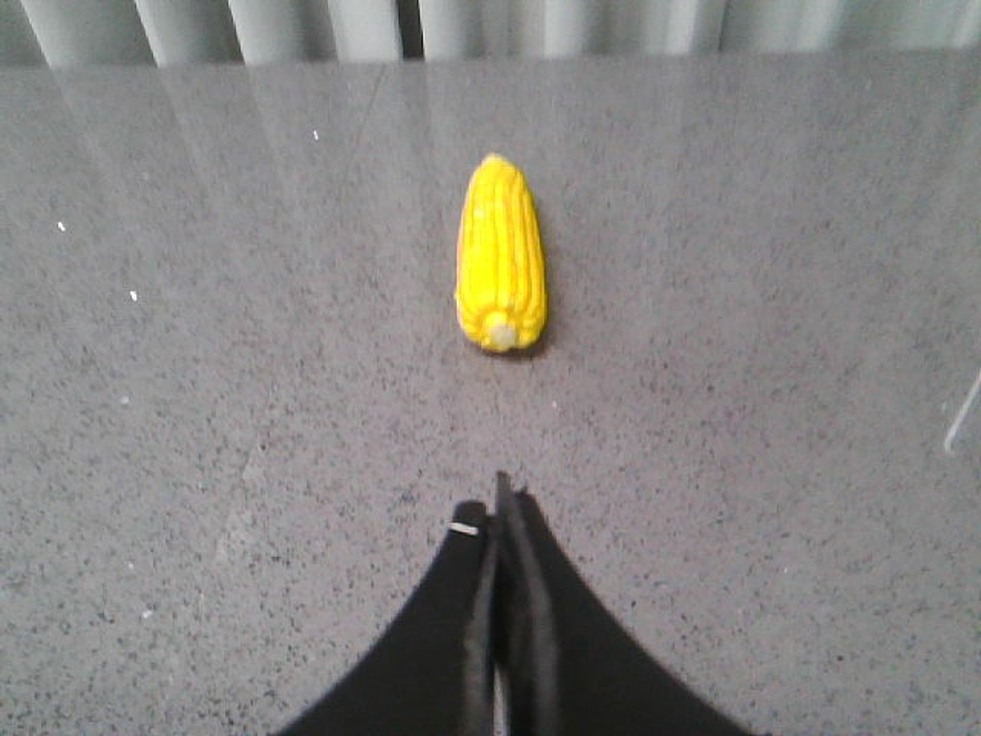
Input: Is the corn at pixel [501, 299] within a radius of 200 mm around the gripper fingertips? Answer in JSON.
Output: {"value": false}
